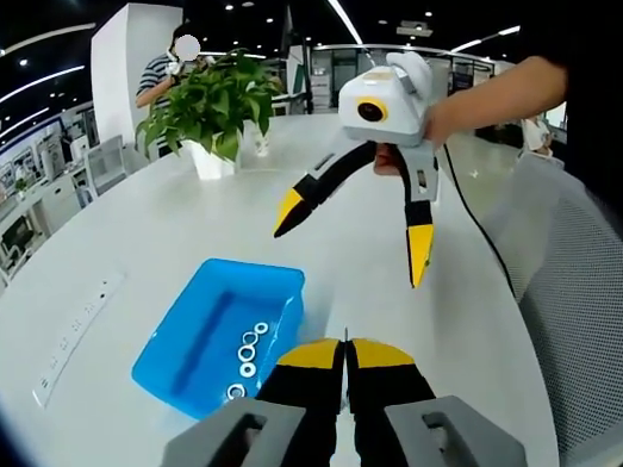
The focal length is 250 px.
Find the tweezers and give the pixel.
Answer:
[347,338]

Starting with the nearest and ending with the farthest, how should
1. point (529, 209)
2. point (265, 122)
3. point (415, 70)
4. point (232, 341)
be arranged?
point (415, 70) → point (232, 341) → point (529, 209) → point (265, 122)

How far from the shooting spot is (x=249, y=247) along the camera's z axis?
38.1 cm

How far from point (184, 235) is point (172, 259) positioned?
7.0cm

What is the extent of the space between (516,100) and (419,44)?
6.378 m

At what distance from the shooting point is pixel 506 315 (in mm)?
216

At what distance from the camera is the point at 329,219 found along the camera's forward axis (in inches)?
16.90

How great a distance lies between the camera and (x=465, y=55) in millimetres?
4039

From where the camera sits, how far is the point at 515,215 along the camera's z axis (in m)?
0.298

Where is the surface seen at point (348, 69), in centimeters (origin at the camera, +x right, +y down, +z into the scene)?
(80.5, -407.1, 525.5)

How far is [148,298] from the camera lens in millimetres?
297

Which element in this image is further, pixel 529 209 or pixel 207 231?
pixel 207 231

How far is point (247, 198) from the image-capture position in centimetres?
53.0

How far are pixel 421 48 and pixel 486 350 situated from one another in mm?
6577

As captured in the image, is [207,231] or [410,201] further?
[207,231]

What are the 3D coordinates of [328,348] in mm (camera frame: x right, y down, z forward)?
(6, 50, 101)

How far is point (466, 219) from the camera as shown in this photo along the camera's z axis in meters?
0.389
